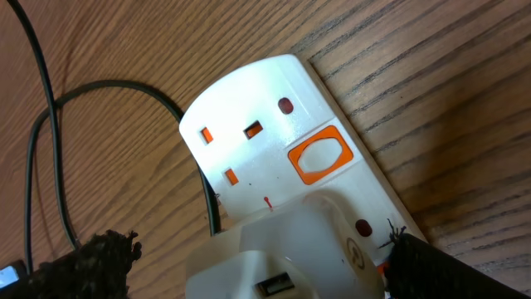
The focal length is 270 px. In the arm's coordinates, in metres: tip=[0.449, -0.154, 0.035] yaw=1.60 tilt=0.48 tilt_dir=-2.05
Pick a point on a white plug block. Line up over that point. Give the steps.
White plug block: at (282, 248)
Going straight down, the gripper lands at: (262, 247)
Offset right in the picture ~ 0.011 m
Offset up in the picture ~ 0.009 m
Picture right, in the arm's axes = (cos(yaw), sin(yaw)) = (cos(1.60), sin(1.60)) = (-0.029, 1.000)
Picture up, in the arm's axes = (-sin(yaw), cos(yaw)) = (-1.000, -0.029)
Move = offset right * picture right + offset up * picture up = 0.011 * (-0.029, 1.000) + 0.009 * (-1.000, -0.029) = (-0.009, 0.011) m
Goal = tip + move = (0.449, -0.154) + (-0.009, 0.011) = (0.440, -0.143) m
Length of the move = sqrt((-0.009)**2 + 0.011**2) = 0.014 m
Lined up before moving (within 0.02 m)? 0.014 < 0.02, so yes
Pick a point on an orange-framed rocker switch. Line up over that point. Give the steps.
Orange-framed rocker switch: at (316, 154)
Going straight down, the gripper lands at: (262, 247)
Offset right in the picture ~ 0.012 m
Offset up in the picture ~ 0.031 m
Picture right, in the arm's axes = (cos(yaw), sin(yaw)) = (cos(1.60), sin(1.60)) = (-0.029, 1.000)
Picture up, in the arm's axes = (-sin(yaw), cos(yaw)) = (-1.000, -0.029)
Move = offset right * picture right + offset up * picture up = 0.012 * (-0.029, 1.000) + 0.031 * (-1.000, -0.029) = (-0.031, 0.011) m
Goal = tip + move = (0.449, -0.154) + (-0.031, 0.011) = (0.418, -0.143) m
Length of the move = sqrt((-0.031)**2 + 0.011**2) = 0.033 m
Lined up before moving (within 0.02 m)? 0.033 >= 0.02, so no
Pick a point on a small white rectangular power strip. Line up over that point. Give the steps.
Small white rectangular power strip: at (275, 142)
Going straight down, the gripper lands at: (262, 247)
Offset right in the picture ~ -0.005 m (measured in the arm's xy plane; from this camera angle, the point appears right of the landing spot)
Offset up in the picture ~ 0.034 m
Picture right, in the arm's axes = (cos(yaw), sin(yaw)) = (cos(1.60), sin(1.60)) = (-0.029, 1.000)
Picture up, in the arm's axes = (-sin(yaw), cos(yaw)) = (-1.000, -0.029)
Move = offset right * picture right + offset up * picture up = -0.005 * (-0.029, 1.000) + 0.034 * (-1.000, -0.029) = (-0.034, -0.006) m
Goal = tip + move = (0.449, -0.154) + (-0.034, -0.006) = (0.415, -0.160) m
Length of the move = sqrt((-0.034)**2 + (-0.006)**2) = 0.035 m
Lined up before moving (within 0.02 m)? 0.035 >= 0.02, so no
